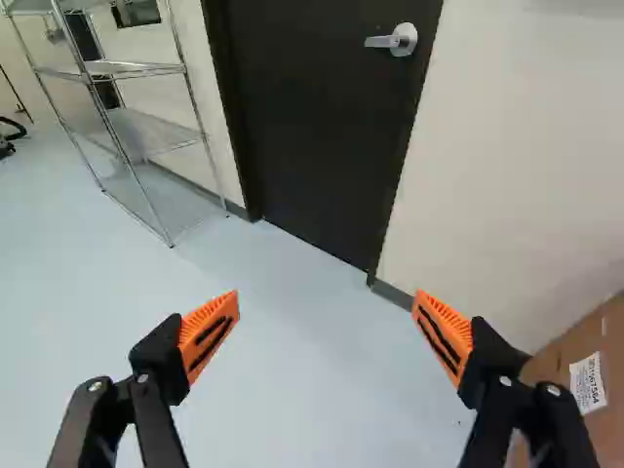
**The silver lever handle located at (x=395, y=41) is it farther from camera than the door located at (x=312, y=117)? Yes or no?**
No.

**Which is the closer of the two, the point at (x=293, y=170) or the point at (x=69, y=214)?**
point at (x=293, y=170)

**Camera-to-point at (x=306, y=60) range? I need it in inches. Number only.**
33.1

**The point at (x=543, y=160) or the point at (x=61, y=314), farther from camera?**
point at (x=61, y=314)

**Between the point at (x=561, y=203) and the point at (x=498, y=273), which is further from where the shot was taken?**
point at (x=498, y=273)

